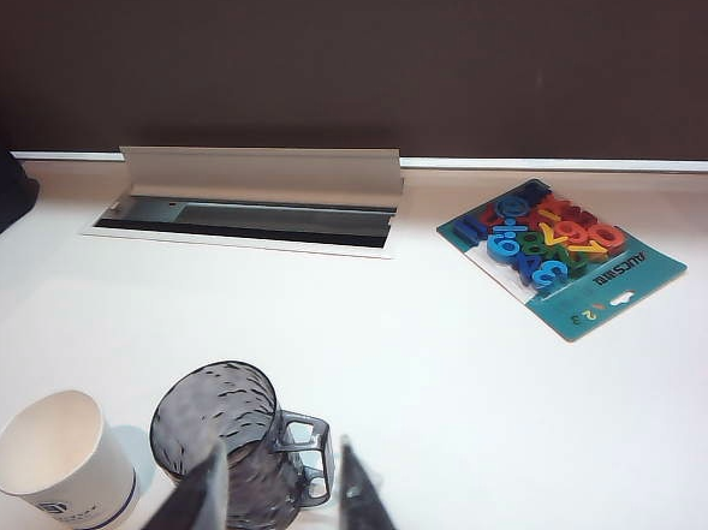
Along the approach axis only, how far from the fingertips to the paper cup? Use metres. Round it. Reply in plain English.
Only counting the approach direction, the paper cup is forward of the fingertip plane by 0.18 m.
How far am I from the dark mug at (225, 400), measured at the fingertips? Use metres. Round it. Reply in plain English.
Distance from the claw tips to the dark mug is estimated at 0.30 m.
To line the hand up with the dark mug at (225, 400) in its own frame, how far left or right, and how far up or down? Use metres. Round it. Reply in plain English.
Aligning the claw with the dark mug at (225, 400) in the end effector's frame takes 0.07 m left and 0.21 m down.
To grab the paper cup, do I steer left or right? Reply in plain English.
To reach the paper cup, the hand has to go left.
